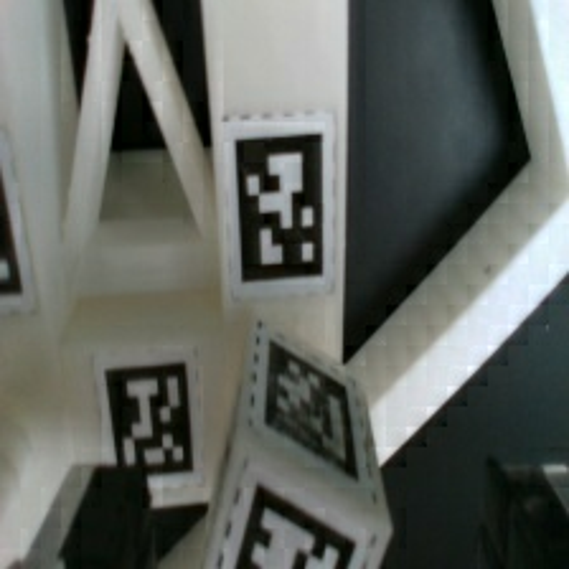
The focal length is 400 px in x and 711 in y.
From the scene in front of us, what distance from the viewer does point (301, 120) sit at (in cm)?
9.9

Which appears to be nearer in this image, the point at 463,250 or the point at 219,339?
the point at 219,339

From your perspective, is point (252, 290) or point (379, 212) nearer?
point (252, 290)

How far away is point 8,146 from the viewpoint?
0.327 ft

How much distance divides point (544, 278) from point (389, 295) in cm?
6.9

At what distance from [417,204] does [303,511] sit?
147 millimetres

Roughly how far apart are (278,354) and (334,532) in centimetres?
2.8

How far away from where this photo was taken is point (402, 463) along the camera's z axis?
237mm

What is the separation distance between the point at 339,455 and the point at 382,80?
0.431 ft

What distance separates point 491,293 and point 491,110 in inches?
1.97

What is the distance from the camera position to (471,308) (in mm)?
185

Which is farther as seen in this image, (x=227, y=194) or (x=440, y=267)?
(x=440, y=267)

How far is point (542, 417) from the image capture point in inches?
9.34

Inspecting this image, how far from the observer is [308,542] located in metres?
0.077

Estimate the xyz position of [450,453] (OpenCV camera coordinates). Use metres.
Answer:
(0.095, 0.057, 0.237)

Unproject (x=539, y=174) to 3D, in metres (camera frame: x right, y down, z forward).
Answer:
(0.117, -0.028, 0.188)

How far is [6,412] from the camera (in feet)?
0.374

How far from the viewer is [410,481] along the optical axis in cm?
23.9

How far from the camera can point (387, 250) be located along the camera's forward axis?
0.204m

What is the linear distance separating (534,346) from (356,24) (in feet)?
0.473

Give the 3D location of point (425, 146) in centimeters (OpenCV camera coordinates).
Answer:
(6.6, -3.7, 19.5)
